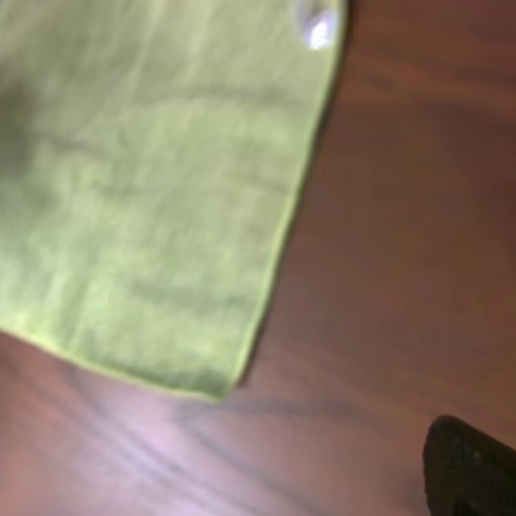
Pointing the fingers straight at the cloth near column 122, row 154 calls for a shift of 6 centimetres left and 0 centimetres up.
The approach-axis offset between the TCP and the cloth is 29 centimetres.
